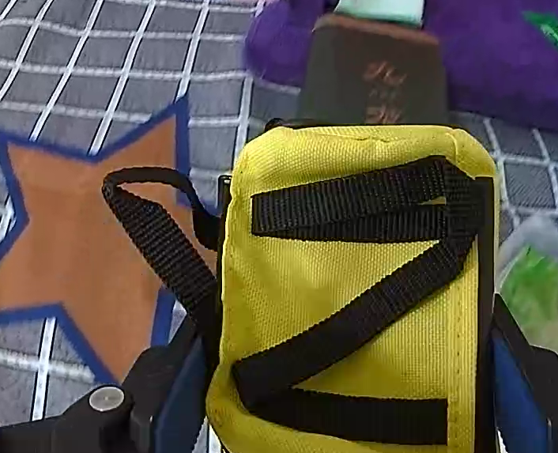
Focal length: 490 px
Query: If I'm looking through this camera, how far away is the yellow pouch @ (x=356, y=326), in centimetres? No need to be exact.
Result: around 10 cm
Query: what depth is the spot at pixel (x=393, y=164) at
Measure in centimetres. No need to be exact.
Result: around 10 cm
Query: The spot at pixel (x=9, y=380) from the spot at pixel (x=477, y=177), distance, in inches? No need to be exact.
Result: around 9 in
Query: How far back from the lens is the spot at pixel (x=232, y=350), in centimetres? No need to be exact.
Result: around 11 cm
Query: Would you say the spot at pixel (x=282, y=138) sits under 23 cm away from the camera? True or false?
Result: true
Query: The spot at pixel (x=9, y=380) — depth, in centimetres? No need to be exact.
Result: around 20 cm
